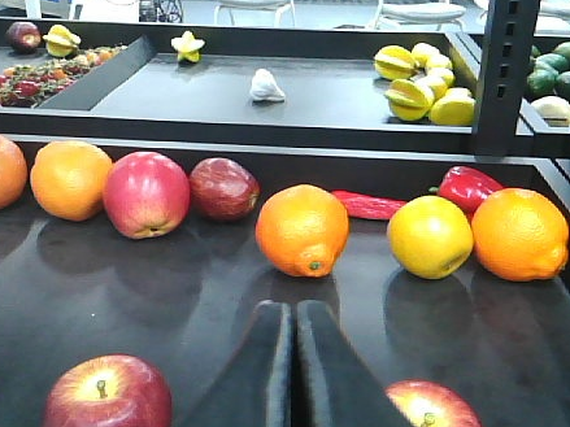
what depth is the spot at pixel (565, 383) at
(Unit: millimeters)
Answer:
about 523 mm
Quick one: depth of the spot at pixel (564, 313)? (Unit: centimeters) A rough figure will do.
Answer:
about 61 cm
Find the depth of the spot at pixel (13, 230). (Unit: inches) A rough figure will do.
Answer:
about 29 in
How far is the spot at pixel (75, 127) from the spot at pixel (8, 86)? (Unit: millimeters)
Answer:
about 262 mm
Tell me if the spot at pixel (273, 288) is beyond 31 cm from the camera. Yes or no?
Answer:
yes
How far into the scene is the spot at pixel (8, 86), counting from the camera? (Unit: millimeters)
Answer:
about 1067 mm
